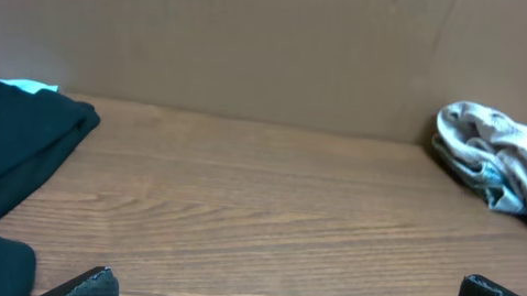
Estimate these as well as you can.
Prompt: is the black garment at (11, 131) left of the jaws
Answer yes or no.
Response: Yes.

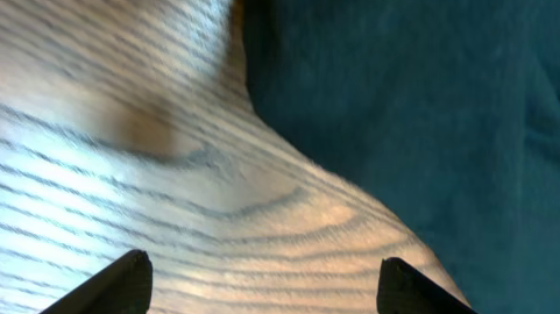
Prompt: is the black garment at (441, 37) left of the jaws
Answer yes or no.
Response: No.

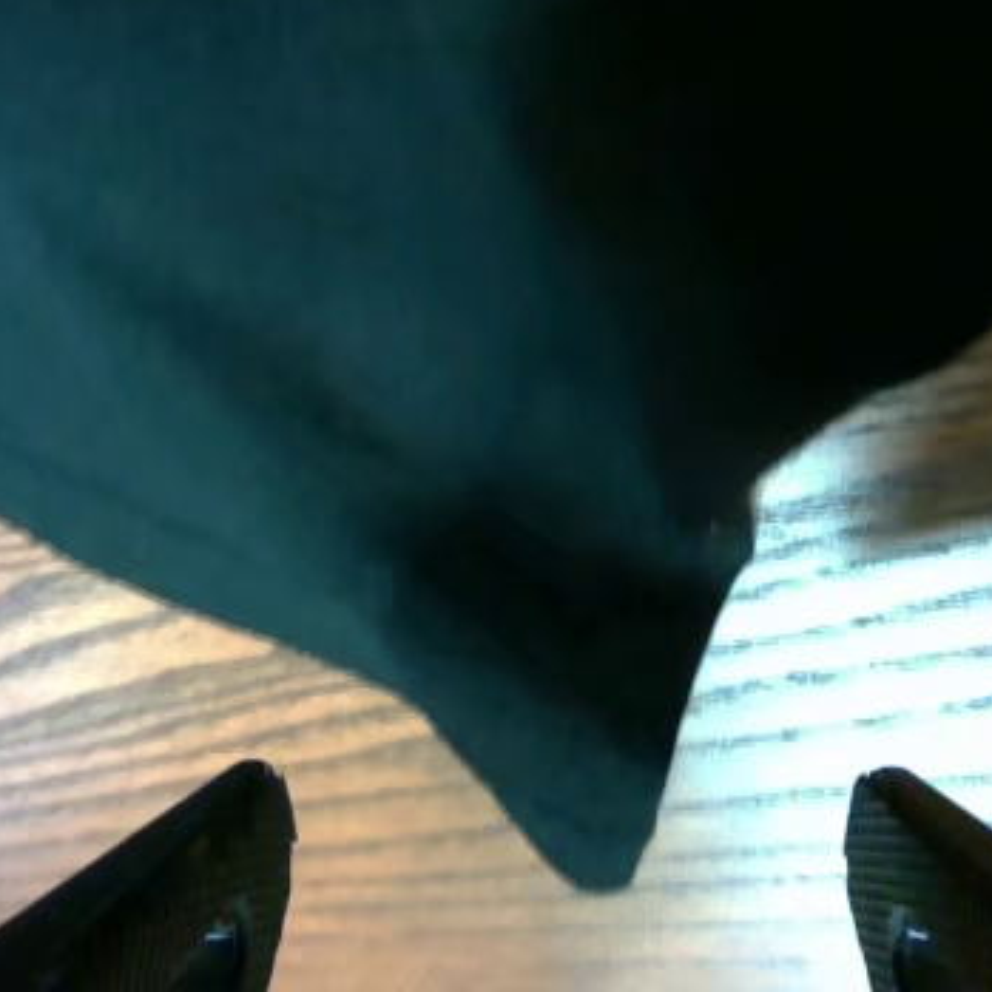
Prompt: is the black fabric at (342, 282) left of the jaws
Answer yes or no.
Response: Yes.

